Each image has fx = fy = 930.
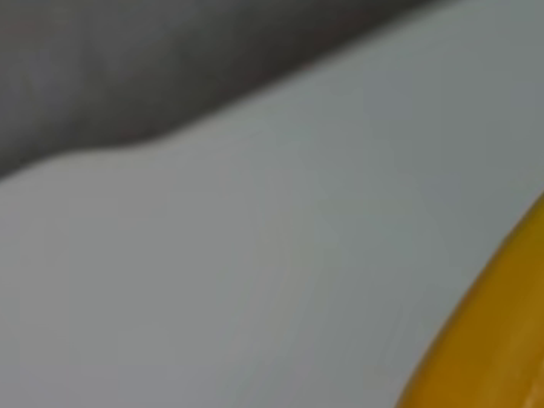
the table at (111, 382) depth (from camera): 30 cm
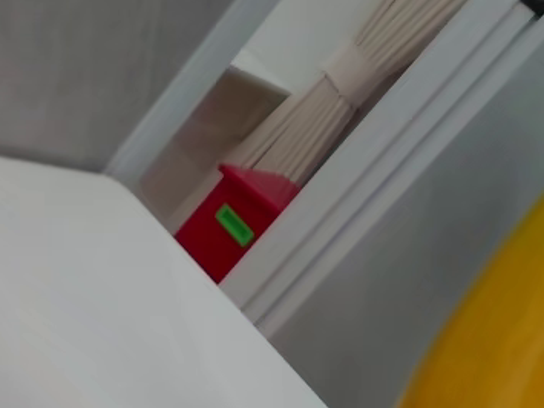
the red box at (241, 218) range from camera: 178 cm
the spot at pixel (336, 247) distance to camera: 158 cm
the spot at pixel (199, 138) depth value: 202 cm
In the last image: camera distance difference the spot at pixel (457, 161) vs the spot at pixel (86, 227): 88 cm
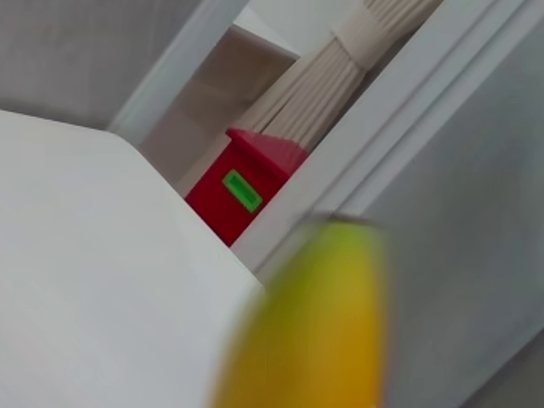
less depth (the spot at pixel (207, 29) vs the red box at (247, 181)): The spot at pixel (207, 29)
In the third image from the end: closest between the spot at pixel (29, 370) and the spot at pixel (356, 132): The spot at pixel (29, 370)
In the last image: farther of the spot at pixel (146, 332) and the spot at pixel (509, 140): The spot at pixel (509, 140)
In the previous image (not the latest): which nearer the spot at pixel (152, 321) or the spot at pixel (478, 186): The spot at pixel (152, 321)
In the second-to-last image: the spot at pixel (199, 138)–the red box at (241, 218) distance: 31 cm
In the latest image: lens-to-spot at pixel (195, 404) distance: 51 cm
